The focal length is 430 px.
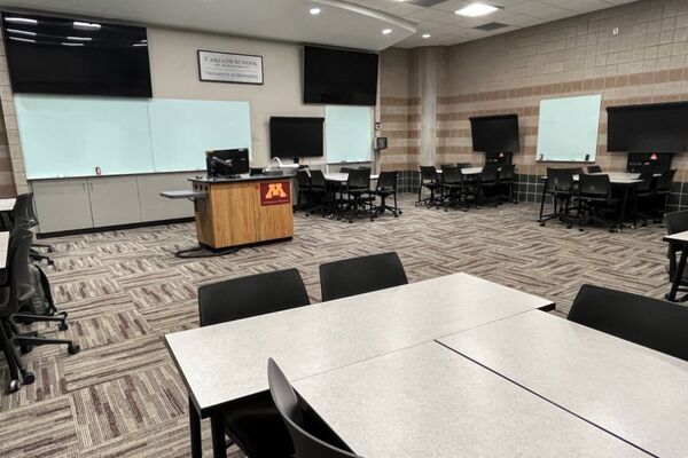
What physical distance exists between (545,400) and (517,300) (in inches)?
28.9

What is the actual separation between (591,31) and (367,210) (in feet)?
16.9

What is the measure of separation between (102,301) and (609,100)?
8.36 meters

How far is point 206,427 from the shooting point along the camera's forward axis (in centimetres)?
214

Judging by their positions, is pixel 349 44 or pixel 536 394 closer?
pixel 536 394

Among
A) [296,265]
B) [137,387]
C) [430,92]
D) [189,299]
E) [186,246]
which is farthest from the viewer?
[430,92]

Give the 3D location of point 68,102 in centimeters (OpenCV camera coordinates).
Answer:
(-416, -191, 645)

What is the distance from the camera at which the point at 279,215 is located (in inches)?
228

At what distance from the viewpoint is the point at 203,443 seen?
79.4 inches

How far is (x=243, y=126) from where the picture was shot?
8047 mm

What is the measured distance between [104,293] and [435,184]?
641 cm

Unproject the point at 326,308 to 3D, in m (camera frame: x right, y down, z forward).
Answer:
(-0.07, 0.32, 1.71)

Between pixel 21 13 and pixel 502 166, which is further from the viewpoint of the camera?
pixel 502 166

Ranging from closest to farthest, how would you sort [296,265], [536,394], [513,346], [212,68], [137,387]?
[536,394], [513,346], [137,387], [296,265], [212,68]

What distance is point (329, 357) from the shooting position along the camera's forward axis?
4.26 feet

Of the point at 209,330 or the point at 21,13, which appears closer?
the point at 209,330

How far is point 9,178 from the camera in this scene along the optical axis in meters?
6.32

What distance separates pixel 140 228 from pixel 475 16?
275 inches

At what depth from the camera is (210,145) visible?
304 inches

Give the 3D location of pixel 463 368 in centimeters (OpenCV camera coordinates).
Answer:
(34, 40, 122)

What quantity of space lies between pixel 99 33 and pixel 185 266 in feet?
13.7

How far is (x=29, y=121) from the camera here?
622 centimetres

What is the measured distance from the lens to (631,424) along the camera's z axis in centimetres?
96
